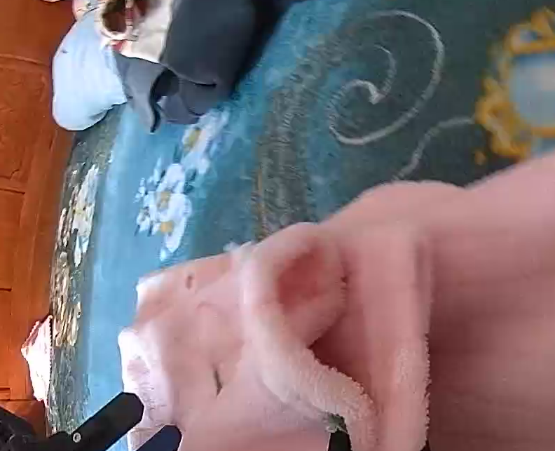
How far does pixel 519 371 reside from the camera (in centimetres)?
10.0

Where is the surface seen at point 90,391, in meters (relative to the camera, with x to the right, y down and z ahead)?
(-0.317, 0.246, 0.621)

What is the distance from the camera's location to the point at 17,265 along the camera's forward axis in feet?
3.45

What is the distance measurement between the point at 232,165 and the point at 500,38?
8.68 inches

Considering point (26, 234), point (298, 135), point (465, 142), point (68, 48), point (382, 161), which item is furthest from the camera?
point (26, 234)

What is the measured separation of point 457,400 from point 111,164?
27.90 inches

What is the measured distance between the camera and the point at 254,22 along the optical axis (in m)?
0.32

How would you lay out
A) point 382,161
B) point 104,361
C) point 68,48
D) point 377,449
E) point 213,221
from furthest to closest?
point 68,48, point 104,361, point 213,221, point 382,161, point 377,449

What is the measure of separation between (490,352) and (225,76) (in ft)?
1.00

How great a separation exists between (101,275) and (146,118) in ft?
0.91

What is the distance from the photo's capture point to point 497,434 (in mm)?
103

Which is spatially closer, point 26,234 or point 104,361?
point 104,361

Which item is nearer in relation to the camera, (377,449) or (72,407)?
(377,449)

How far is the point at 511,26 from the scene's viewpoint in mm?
164

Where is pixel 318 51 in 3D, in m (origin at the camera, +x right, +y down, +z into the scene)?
(0.022, -0.121, 0.281)

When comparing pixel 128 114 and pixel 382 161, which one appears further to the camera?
pixel 128 114

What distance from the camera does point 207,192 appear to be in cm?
36.6

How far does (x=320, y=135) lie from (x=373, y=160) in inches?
2.01

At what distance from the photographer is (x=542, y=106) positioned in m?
0.14

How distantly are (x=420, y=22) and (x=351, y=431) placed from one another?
0.21 m

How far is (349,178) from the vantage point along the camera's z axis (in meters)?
0.23

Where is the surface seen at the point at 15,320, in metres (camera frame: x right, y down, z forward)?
(-0.746, 0.205, 1.023)

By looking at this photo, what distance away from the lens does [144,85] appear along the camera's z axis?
431 millimetres
